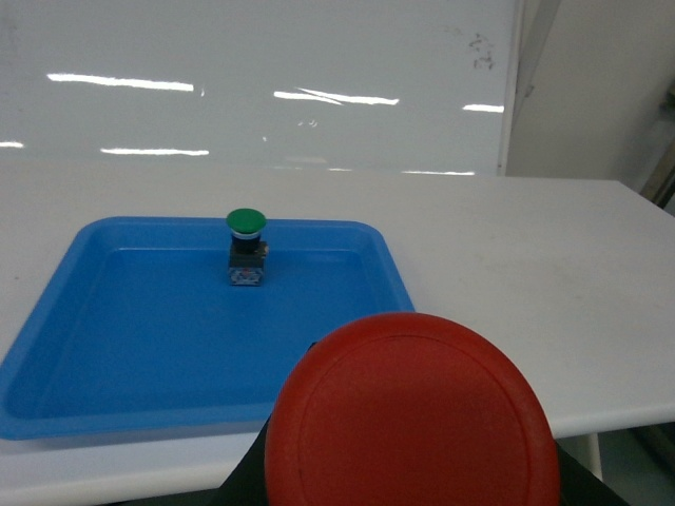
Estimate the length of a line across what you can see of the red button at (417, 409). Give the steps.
Physical span ≈ 4.1 cm
Edges: (273, 409), (542, 409)
Span in pixels = 542 − 273 = 269 px
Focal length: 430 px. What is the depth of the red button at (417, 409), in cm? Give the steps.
Distance = focal length × physical span ÷ span in pixels = 430 × 4.1 ÷ 269 = 6.6 cm
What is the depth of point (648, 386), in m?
0.42
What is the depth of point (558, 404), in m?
0.39
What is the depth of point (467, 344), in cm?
6.6
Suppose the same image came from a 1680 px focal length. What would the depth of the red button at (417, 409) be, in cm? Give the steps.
Distance = focal length × physical span ÷ span in pixels = 1680 × 4.1 ÷ 269 = 25.6 cm
